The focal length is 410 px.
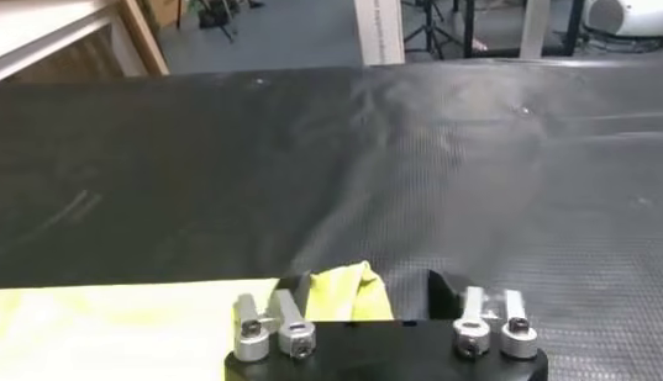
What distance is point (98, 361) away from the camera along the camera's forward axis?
0.721 feet

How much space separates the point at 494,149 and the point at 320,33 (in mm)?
2894

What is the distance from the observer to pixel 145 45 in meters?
1.092

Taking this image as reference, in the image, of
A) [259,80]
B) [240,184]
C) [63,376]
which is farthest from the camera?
[259,80]

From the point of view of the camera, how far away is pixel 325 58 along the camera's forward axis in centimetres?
258.7

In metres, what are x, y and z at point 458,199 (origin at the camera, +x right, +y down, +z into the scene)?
(0.087, 0.006, 0.274)

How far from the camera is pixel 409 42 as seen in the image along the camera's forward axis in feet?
8.500

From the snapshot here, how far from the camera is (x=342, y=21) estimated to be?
10.140ft

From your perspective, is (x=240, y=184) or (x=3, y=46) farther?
(x=3, y=46)

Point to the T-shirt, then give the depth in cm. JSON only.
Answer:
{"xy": [78, 337], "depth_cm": 23.3}

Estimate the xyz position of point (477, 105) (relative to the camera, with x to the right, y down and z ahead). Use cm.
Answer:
(13.2, -7.7, 36.0)

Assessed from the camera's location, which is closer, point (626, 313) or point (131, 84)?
point (626, 313)

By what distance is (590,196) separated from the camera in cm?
25.6

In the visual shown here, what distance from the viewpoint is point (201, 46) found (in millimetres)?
3141

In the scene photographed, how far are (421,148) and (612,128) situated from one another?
14.9cm

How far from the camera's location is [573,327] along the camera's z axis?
0.636ft

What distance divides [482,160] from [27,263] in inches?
13.27
